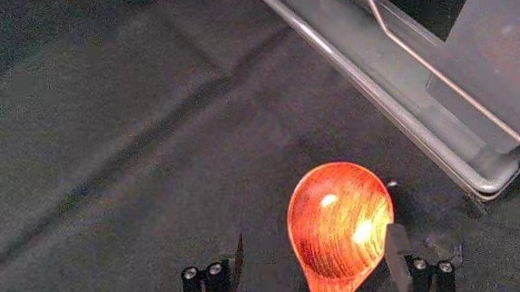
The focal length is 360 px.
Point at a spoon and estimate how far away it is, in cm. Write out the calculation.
Pixel: (341, 207)
Endpoints: (321, 165), (361, 282)
Size in pixels = √((361 − 321)² + (282 − 165)²) = 124 px
True size ≈ 6.8 cm
Depth = focal length × true size ÷ size in pixels = 360 × 6.8 ÷ 124 = 19.7 cm
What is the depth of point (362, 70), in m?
0.266
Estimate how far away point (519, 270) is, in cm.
21.2
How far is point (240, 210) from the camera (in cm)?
24.2
